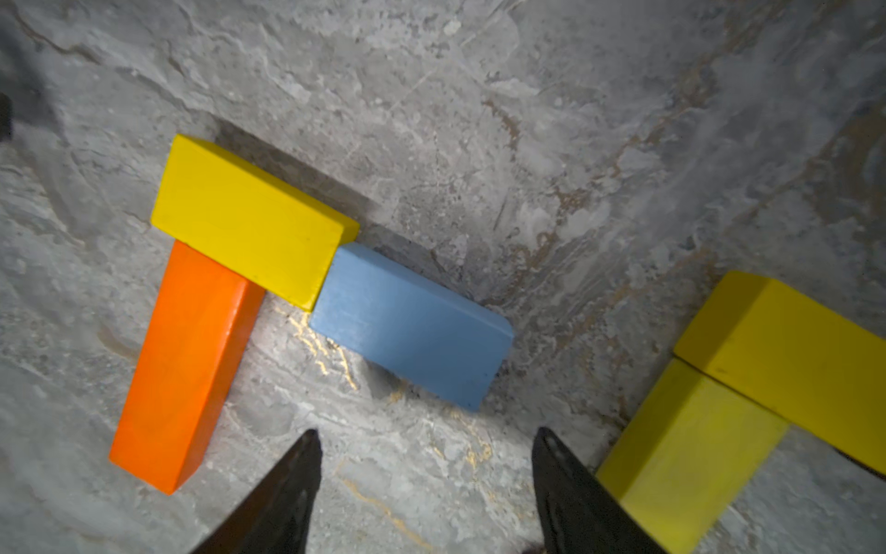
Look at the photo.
In the gripper's own frame, what's the up/down move from the current aim to the yellow rectangular block at 764,339 in centimetres? up 3.3 centimeters
Does the end effector need a leftward or rightward shift to align with the yellow rectangular block at 764,339? right
Is the long yellow block at 272,233 less than 10 centimeters from where the fingers end? (yes/no) yes
Along the hand's own axes, what displacement gets it to the blue block at 389,314 in centimetres? left 1.3 centimeters, up 3.3 centimeters, forward 1.9 centimeters
For alignment with the long orange block at 207,301, would you move the gripper left or right? left
